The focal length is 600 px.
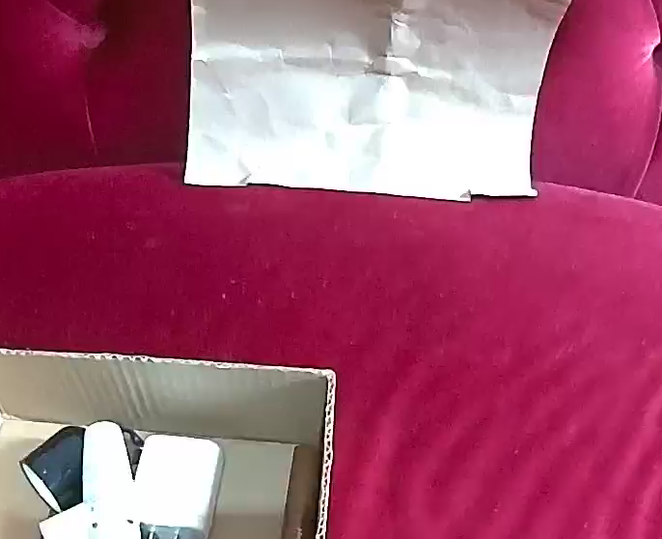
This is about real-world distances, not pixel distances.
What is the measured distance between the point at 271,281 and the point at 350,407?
119 mm

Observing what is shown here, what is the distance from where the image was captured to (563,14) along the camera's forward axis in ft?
1.500

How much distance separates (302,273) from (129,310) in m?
0.126

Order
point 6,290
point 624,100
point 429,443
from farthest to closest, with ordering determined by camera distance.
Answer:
1. point 624,100
2. point 6,290
3. point 429,443

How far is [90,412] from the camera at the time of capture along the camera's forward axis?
12.58 inches

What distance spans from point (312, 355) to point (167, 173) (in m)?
0.256

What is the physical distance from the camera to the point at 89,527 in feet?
0.838

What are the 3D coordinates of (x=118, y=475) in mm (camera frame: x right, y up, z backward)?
(-103, -96, -260)

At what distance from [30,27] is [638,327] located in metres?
0.589

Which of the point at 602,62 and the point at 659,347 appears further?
the point at 602,62

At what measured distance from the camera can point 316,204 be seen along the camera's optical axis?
1.625ft

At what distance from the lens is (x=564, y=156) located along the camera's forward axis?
1.805ft

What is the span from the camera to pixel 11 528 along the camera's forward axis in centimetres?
27.3

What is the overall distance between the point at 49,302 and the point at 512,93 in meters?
0.433

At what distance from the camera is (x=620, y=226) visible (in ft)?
1.655

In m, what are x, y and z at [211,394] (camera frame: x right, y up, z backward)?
(-0.062, -0.064, -0.301)

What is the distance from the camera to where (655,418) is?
35.4 centimetres

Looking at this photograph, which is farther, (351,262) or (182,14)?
(182,14)

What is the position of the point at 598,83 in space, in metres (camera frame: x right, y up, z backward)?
(0.252, 0.191, -0.510)

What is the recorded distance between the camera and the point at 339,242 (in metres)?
0.460

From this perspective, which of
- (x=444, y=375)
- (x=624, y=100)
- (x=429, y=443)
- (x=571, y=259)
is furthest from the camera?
(x=624, y=100)

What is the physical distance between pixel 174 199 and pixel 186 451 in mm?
268

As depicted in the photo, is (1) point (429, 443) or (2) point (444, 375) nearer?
(1) point (429, 443)
